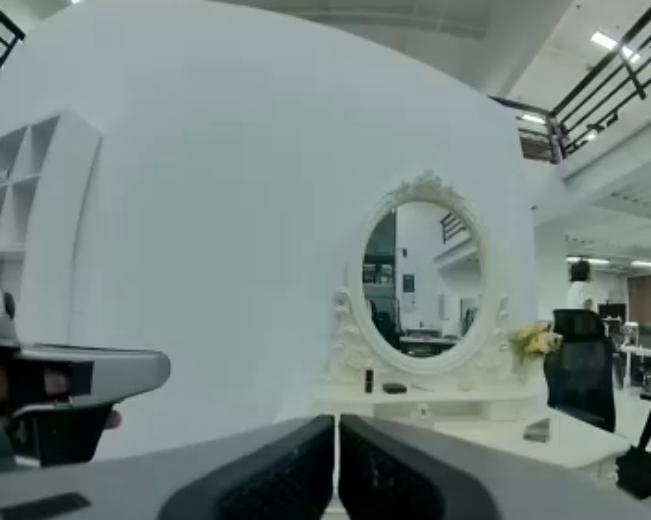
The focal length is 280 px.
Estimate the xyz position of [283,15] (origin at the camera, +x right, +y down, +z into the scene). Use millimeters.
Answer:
(-227, -1292, 1215)

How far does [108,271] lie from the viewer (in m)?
0.976

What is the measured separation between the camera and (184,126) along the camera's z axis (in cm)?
107.7

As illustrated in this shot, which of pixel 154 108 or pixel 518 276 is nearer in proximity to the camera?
pixel 518 276

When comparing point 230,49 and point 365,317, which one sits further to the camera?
point 230,49

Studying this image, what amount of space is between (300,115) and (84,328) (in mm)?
1245

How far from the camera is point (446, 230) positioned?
0.983 meters

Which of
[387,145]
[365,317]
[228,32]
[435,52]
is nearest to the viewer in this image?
[365,317]

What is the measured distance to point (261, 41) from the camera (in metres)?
1.166

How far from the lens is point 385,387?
821 millimetres

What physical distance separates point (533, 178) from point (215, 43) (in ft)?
12.463

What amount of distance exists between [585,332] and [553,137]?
10.016 feet

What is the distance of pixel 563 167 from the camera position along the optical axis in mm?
2550

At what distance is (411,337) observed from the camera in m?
0.912

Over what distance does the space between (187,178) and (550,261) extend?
16.326 ft

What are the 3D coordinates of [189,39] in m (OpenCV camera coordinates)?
(-0.719, -1.165, 1.190)

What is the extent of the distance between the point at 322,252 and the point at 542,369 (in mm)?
888

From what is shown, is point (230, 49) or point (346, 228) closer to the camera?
point (346, 228)

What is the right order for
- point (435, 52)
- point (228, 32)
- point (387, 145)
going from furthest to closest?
point (435, 52)
point (228, 32)
point (387, 145)

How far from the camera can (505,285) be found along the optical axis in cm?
89.6

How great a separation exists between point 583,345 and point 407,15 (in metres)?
4.936

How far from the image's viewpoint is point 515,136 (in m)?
1.051

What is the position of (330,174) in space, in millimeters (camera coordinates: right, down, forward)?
(16, -314, 1010)
